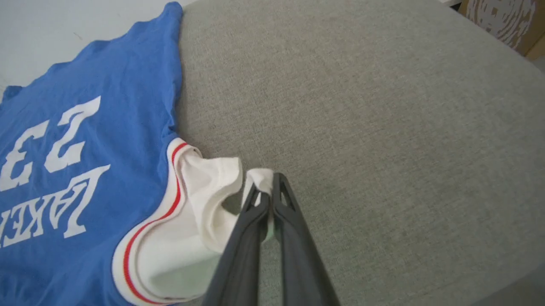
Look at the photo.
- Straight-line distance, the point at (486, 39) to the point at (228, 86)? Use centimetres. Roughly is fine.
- roughly 25 centimetres
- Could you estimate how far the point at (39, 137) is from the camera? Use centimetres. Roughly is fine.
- roughly 23 centimetres
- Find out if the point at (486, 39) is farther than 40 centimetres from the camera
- no
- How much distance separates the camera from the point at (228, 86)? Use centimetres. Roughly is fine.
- roughly 21 centimetres
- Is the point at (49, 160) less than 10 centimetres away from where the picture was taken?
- no
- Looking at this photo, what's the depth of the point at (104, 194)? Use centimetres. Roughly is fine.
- roughly 18 centimetres
